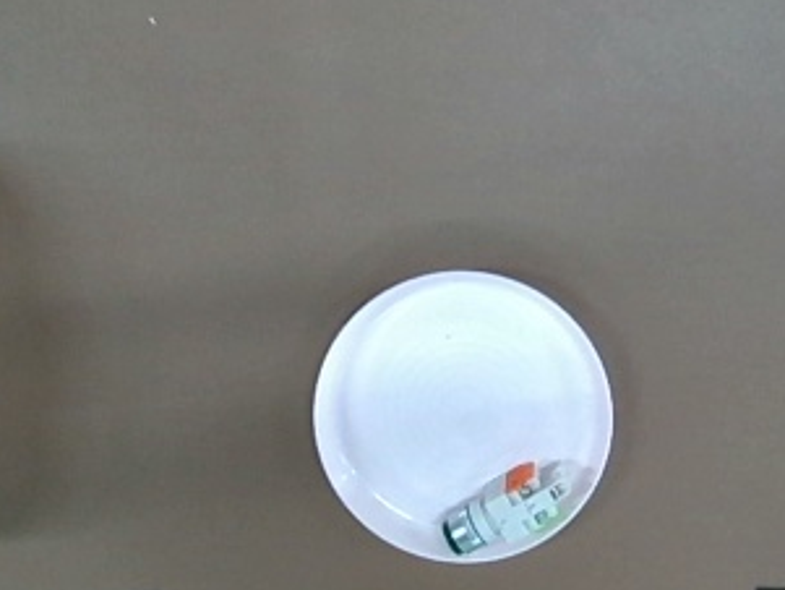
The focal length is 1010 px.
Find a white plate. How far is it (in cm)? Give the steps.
Pixel: (457, 379)
Edges: (314, 417), (611, 417)
Size in the image = 611 − 314 = 297 px
Real size ≈ 18.5 cm
Depth = focal length × real size / size in the image = 1010 × 18.5 / 297 = 62.9 cm
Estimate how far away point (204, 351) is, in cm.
64.1
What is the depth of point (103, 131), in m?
0.627
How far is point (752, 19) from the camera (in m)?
0.612
